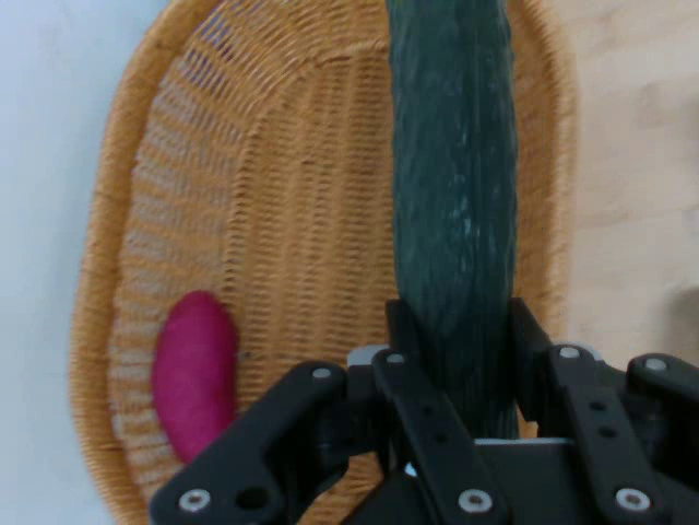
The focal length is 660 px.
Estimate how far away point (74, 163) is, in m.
0.438
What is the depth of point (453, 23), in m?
0.167
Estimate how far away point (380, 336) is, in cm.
37.3
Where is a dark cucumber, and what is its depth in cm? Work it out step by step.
Position in the image: (454, 141)
Opposite edges: (395, 220), (516, 216)
Size in pixels = √((516 − 395)² + (220 − 216)²) = 121 px
Real size ≈ 3.2 cm
Depth = focal length × real size ÷ size in pixels = 660 × 3.2 ÷ 121 = 17.5 cm
